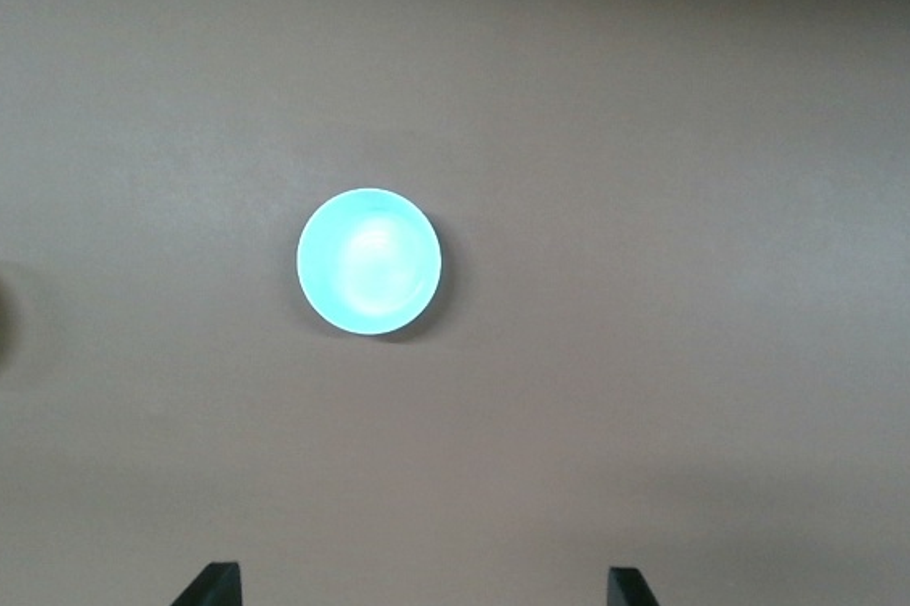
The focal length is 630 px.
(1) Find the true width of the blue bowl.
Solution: 11.9 centimeters.
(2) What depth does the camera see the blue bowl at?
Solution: 55.9 centimeters.
